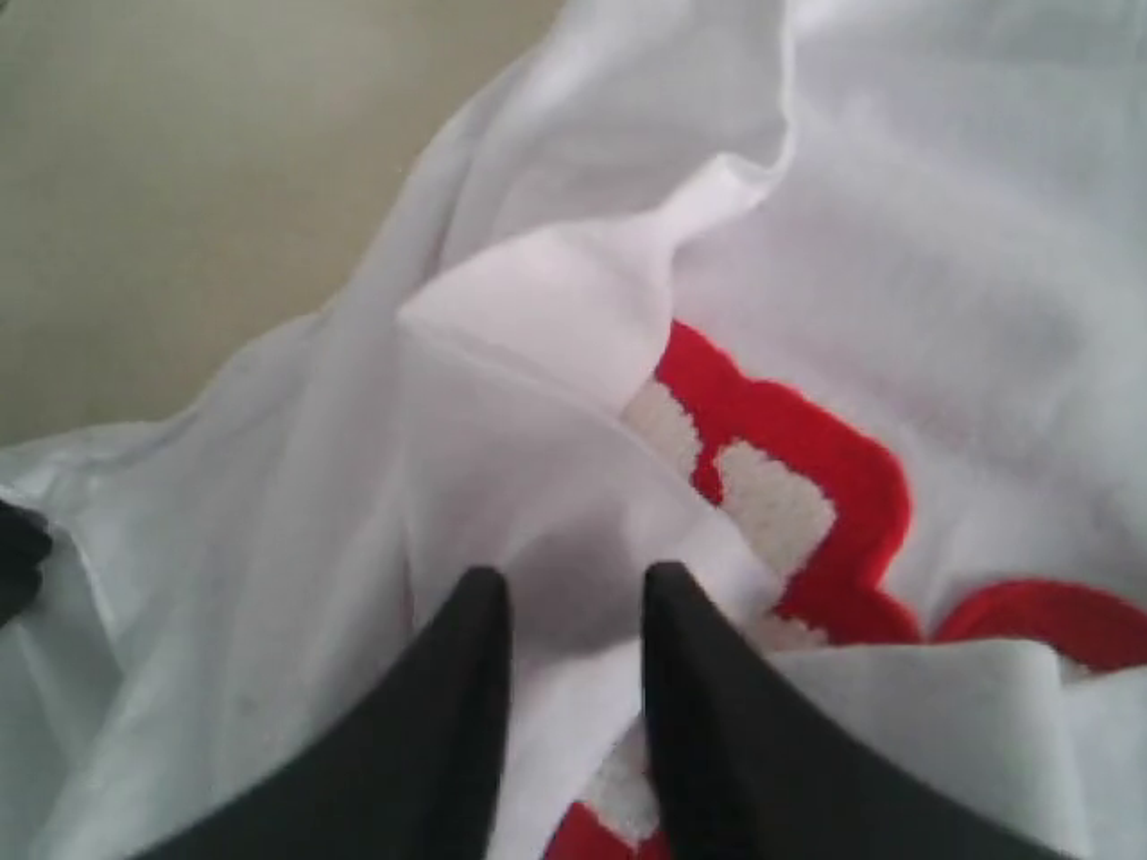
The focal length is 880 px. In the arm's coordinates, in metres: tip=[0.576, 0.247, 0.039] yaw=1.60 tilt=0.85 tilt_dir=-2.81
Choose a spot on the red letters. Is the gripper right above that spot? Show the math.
Red letters: pixel (807, 464)
Where the gripper would land: (599, 645)
Offset right in the picture ~ 0.033 m
Offset up in the picture ~ 0.032 m
Picture right, in the arm's axes = (cos(yaw), sin(yaw)) = (cos(1.60), sin(1.60)) = (-0.029, 1.000)
Picture up, in the arm's axes = (-sin(yaw), cos(yaw)) = (-1.000, -0.029)
Move = offset right * picture right + offset up * picture up = 0.033 * (-0.029, 1.000) + 0.032 * (-1.000, -0.029) = (-0.033, 0.032) m
Goal = tip + move = (0.576, 0.247) + (-0.033, 0.032) = (0.543, 0.279) m
Distance to move = sqrt((-0.033)**2 + 0.032**2) = 0.046 m
Lined up (within 0.02 m)? 0.046 >= 0.02, so no
